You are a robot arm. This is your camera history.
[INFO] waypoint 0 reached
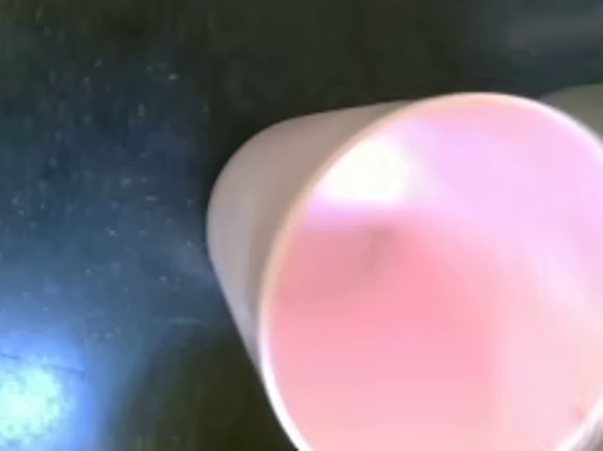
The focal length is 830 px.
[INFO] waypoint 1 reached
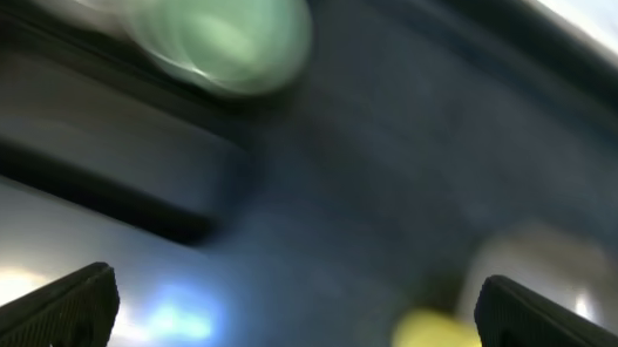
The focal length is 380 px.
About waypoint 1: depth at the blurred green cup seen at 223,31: 0.266 m.
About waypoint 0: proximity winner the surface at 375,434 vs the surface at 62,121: The surface at 375,434.
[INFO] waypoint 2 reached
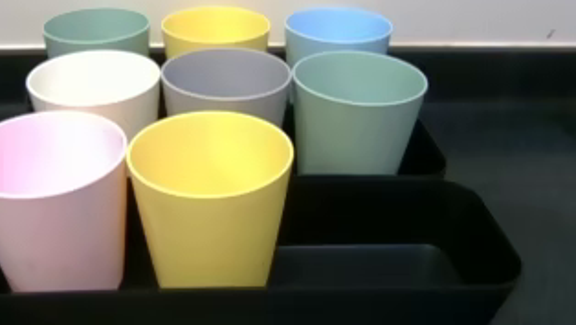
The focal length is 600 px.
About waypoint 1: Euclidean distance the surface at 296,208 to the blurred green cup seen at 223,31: 0.142 m.
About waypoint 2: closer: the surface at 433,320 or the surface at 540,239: The surface at 433,320.
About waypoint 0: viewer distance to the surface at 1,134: 0.197 m.
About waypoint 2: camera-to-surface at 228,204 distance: 0.245 m.
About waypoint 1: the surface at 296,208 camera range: 0.301 m.
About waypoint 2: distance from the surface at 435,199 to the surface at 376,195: 0.032 m.
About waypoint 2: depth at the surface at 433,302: 0.274 m.
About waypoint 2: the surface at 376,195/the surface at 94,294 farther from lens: The surface at 376,195.
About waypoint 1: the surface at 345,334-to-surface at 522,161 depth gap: 0.070 m.
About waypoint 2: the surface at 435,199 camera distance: 0.337 m.
